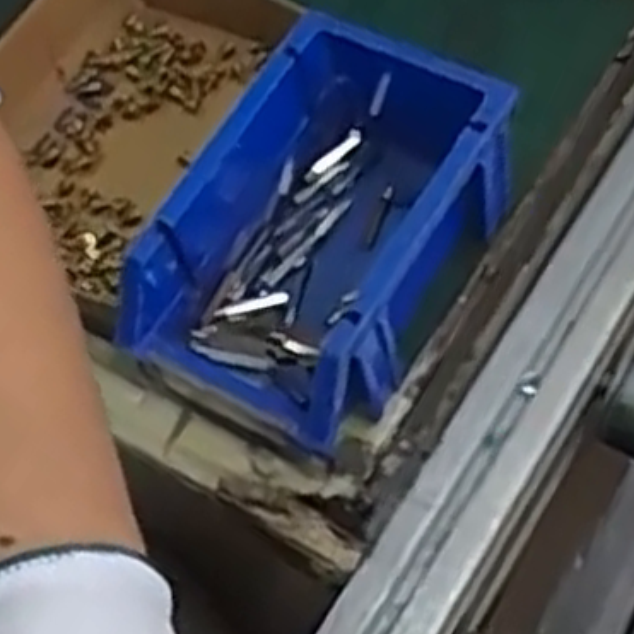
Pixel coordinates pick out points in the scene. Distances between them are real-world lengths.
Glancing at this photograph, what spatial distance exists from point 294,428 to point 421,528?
7.1 cm

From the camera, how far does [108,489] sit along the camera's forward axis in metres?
0.30

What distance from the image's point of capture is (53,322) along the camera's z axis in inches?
12.66

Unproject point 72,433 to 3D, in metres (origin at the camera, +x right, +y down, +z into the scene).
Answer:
(-0.057, 0.027, 0.305)

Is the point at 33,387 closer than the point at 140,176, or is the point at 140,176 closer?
the point at 33,387

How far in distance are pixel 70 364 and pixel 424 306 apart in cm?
27.4

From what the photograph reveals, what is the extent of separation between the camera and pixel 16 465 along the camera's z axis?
296mm

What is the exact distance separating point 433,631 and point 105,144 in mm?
279

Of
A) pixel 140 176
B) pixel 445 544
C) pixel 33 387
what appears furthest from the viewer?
pixel 140 176

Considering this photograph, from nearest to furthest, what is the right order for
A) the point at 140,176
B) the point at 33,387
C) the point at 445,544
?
1. the point at 33,387
2. the point at 445,544
3. the point at 140,176

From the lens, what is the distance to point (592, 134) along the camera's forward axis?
601 millimetres

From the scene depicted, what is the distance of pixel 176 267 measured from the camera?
531 mm

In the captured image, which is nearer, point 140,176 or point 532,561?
point 140,176

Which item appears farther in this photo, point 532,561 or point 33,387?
point 532,561

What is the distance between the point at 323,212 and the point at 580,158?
0.443ft

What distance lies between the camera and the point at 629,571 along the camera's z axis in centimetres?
116.3

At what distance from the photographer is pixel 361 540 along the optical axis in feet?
1.65

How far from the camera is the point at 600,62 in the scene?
605 mm

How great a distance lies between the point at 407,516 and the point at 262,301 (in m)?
0.11

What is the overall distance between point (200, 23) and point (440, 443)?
0.25m

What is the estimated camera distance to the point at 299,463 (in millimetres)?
507

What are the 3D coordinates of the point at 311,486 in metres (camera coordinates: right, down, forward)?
(-0.002, 0.066, 0.503)

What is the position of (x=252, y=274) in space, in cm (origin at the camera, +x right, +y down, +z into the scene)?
(-2.7, -1.8, 54.0)
